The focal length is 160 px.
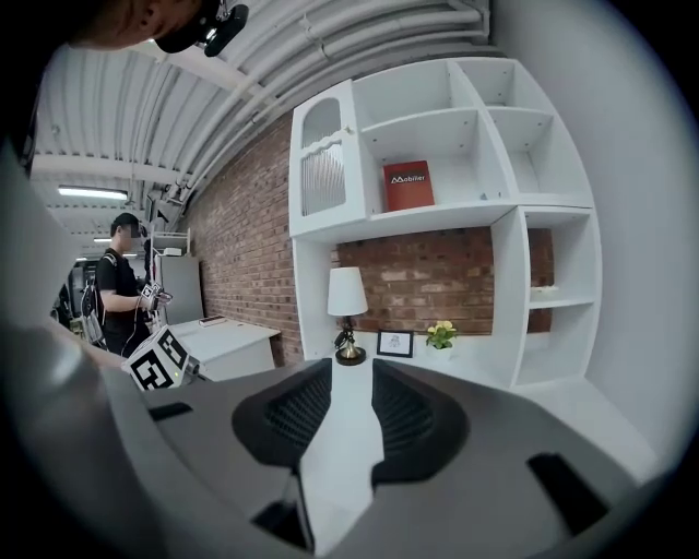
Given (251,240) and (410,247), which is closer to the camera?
(410,247)

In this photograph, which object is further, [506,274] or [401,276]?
[401,276]

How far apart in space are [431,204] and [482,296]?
0.434m

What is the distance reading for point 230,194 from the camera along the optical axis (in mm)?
1394

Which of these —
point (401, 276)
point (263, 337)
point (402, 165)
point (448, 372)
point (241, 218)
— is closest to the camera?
point (448, 372)

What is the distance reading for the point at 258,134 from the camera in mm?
1201

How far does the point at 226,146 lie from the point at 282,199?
115.2 centimetres

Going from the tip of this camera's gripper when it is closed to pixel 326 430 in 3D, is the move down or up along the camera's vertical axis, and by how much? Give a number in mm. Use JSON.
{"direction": "down", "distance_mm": 311}

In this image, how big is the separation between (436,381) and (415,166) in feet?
2.311

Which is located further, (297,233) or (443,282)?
(443,282)

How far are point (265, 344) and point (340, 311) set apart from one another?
0.778 metres

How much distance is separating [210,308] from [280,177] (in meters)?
1.907

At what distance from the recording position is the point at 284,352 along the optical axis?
112.7cm

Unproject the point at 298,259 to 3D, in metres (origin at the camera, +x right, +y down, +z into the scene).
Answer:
(-0.200, -0.069, 0.599)

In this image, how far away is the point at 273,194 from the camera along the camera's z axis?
1083 millimetres

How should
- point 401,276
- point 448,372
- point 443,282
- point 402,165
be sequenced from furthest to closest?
point 401,276, point 443,282, point 402,165, point 448,372

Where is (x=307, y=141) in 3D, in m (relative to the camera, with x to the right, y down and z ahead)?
(-0.175, -0.538, 0.530)

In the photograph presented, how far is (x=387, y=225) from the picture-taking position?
51.8 cm

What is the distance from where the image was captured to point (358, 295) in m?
0.607

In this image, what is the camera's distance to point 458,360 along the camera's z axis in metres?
0.531

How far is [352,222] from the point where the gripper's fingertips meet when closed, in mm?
423

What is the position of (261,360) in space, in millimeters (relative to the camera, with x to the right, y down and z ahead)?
(-614, 565, 970)

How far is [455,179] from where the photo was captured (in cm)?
54.0

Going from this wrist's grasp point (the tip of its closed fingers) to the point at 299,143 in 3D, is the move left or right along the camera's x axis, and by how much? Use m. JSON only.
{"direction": "left", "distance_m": 0.203}

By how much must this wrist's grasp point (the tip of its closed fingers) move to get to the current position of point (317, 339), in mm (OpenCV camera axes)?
(-141, 208, 563)

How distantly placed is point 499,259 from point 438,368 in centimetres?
43.9

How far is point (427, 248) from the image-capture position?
2.218ft
